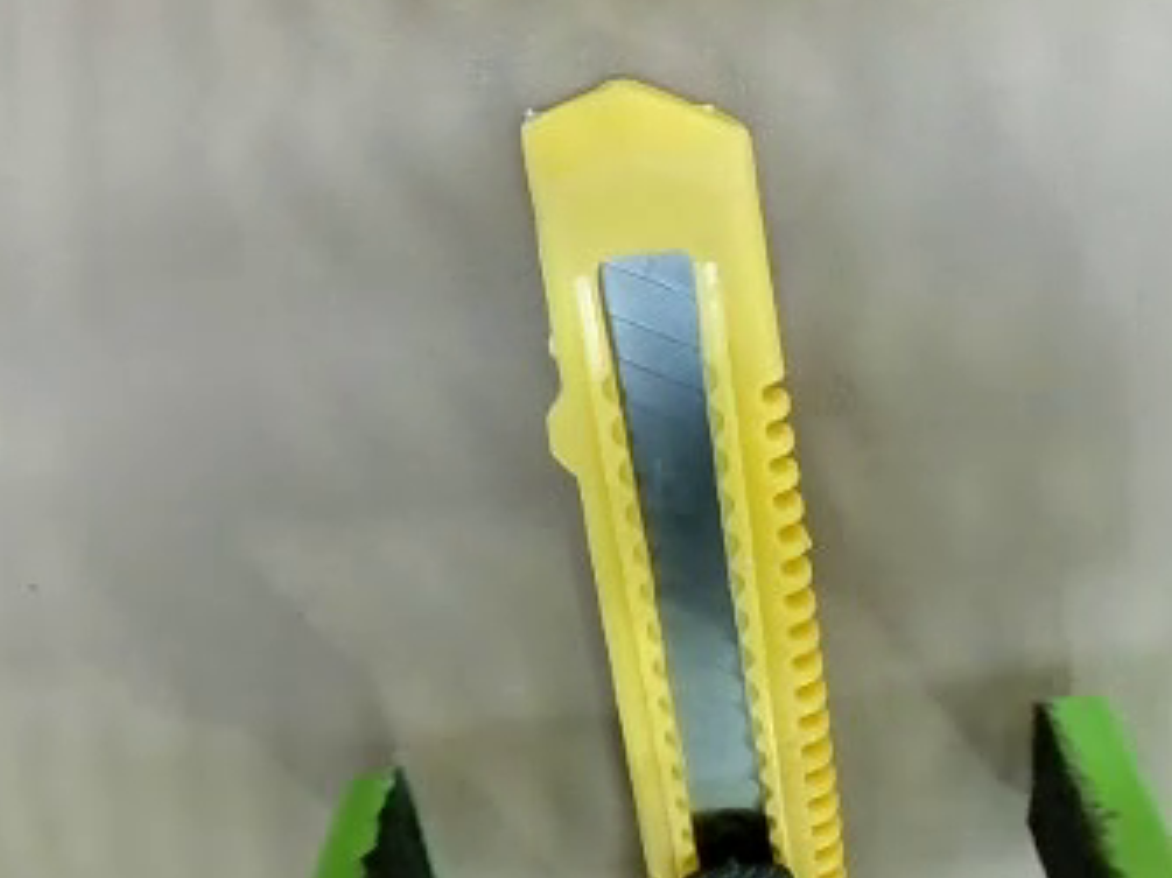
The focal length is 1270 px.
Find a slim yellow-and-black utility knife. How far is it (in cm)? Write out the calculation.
Pixel: (669, 421)
Opposite edges: (603, 612), (812, 595)
Size in pixels = √((812 − 603)² + (612 − 595)²) = 210 px
Real size ≈ 2.3 cm
Depth = focal length × real size / size in pixels = 1270 × 2.3 / 210 = 13.9 cm
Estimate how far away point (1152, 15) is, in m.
0.122
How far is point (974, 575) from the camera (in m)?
0.142
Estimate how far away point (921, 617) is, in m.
0.144
